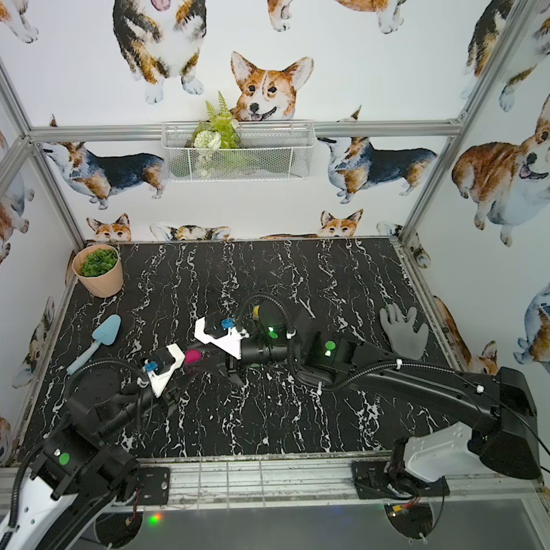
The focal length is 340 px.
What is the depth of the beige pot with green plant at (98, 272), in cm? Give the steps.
True span ≈ 16.9 cm
Edges: (94, 245), (101, 298)
Span in the image = √((101 - 94)² + (298 - 245)²) = 53 px
Depth = focal length × true span / span in the image = 340 × 16.9 / 53 = 108.4 cm
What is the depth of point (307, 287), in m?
1.108
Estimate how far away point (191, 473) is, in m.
0.778
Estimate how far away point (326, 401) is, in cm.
87.3
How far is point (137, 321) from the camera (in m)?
1.030
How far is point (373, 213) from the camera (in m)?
1.204
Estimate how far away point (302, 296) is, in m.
1.085
